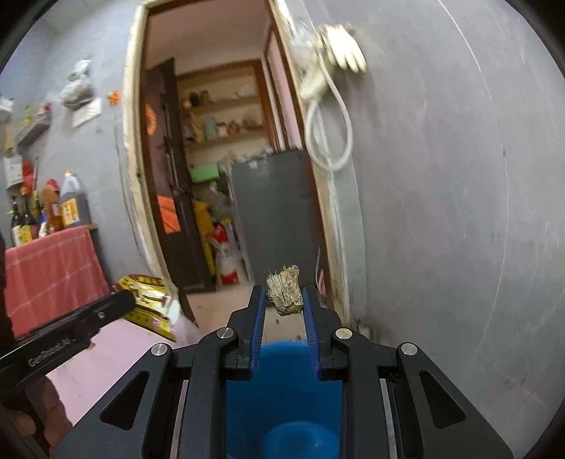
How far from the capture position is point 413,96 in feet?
1.216

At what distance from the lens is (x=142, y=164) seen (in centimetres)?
69.7

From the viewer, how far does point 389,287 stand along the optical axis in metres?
0.703

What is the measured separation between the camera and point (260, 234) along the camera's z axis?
115.6 cm

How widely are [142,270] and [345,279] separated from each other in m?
0.834

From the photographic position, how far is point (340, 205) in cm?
80.8

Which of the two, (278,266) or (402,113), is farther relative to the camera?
(278,266)

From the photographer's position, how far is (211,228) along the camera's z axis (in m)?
1.671

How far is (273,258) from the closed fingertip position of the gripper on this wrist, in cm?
107.4

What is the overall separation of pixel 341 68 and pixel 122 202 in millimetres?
965

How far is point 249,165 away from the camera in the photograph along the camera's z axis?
107.7 centimetres

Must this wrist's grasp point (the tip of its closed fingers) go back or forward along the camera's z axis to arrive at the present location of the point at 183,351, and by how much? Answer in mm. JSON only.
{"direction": "back", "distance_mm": 59}

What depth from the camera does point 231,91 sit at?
1.827 metres

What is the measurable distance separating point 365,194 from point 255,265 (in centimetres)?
70.1

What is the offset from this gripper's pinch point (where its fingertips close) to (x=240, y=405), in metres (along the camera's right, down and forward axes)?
(-0.078, 0.292, 0.190)

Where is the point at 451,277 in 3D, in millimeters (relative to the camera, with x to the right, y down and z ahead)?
(416, 102, 401)

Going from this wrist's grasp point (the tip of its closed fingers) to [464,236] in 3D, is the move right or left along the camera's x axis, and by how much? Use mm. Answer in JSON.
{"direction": "right", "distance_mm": 399}

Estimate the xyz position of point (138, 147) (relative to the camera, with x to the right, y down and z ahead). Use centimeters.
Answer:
(-55.8, -34.5, 67.0)

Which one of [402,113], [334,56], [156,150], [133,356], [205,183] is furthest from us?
[205,183]

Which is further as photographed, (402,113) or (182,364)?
(402,113)

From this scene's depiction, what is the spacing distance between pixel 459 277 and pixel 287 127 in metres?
1.681

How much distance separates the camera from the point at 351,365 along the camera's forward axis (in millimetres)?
59

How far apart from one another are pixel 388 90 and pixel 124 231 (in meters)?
1.005

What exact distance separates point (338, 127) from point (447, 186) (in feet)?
1.657

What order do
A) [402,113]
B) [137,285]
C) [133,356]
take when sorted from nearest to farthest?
[137,285] < [133,356] < [402,113]

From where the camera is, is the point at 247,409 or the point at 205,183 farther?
the point at 205,183

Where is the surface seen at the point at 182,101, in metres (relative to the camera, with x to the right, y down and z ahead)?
(-0.984, -1.344, 1.708)
